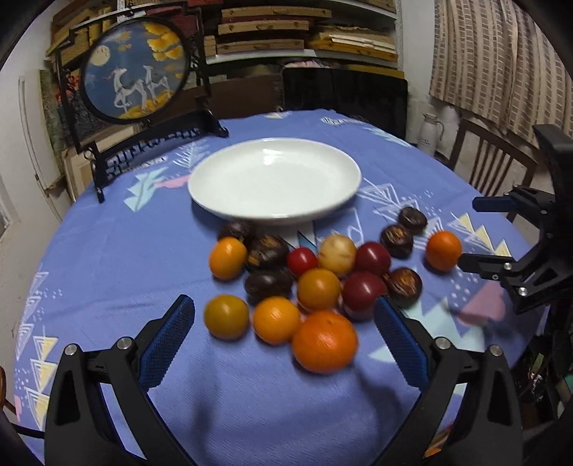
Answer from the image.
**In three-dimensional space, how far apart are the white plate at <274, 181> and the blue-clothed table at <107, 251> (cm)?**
28.1cm

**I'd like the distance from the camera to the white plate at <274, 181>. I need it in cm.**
33.6cm

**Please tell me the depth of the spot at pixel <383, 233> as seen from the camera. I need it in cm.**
22.7cm

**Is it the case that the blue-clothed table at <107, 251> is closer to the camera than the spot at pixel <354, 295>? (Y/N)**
N

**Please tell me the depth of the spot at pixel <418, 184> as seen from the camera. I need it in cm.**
33.4cm

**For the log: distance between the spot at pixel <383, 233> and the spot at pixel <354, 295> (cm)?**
10.2cm

